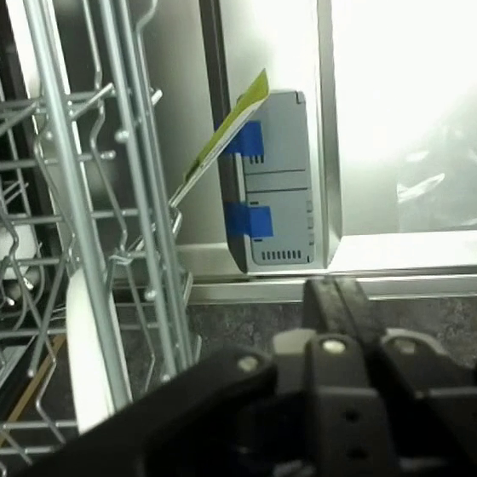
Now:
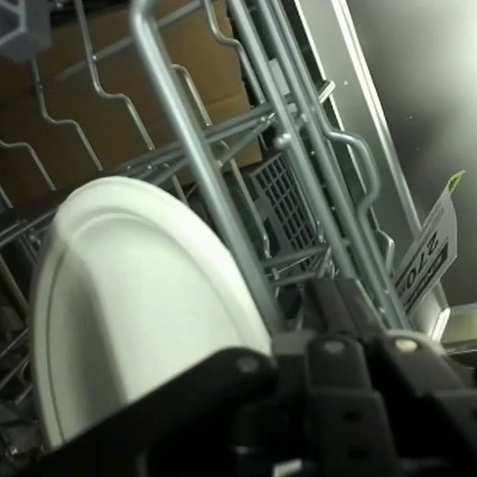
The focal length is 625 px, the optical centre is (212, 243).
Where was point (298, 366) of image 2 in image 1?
on the gripper
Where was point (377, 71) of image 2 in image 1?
[59, 17]
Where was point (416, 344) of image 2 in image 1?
on the gripper
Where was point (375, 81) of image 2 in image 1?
[56, 25]
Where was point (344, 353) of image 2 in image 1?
on the gripper
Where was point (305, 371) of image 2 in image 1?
on the gripper
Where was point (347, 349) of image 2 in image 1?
on the gripper
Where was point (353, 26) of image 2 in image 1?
out of view
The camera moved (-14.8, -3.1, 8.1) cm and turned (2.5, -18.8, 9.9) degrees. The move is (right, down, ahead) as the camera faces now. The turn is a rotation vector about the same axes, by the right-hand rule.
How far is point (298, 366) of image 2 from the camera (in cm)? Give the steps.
In image 1: it moves with the camera, so can't triangulate
Depth ≈ 12.6 cm
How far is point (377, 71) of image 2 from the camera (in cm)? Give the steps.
In image 1: (59, 17)
Lens distortion: small
Corrected for the turn = (59, 17) rotated by (-2.5, 18.8, -9.9) degrees = (234, 65)
Disparity in x = 234 - 377 = -143 px
Pixels from centre = 234 - 212 = 22 px
Depth = (focal length * move right - pixels from centre * move ahead) / disparity = (625 * (-14.8) - 22 * 8.1) / (-143) = (-9250 - 178.2) / (-143) = -9428.2 / (-143) = 65.9 cm
